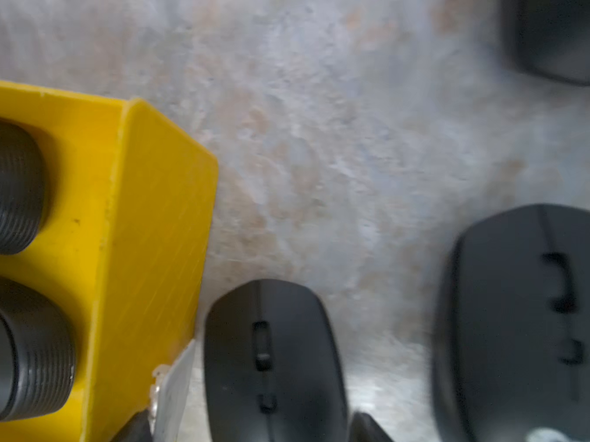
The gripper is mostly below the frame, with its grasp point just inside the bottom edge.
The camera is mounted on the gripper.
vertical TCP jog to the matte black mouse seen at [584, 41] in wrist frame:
up: 10 cm
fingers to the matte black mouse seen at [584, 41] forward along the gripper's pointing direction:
5 cm
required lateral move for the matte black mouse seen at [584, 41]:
right
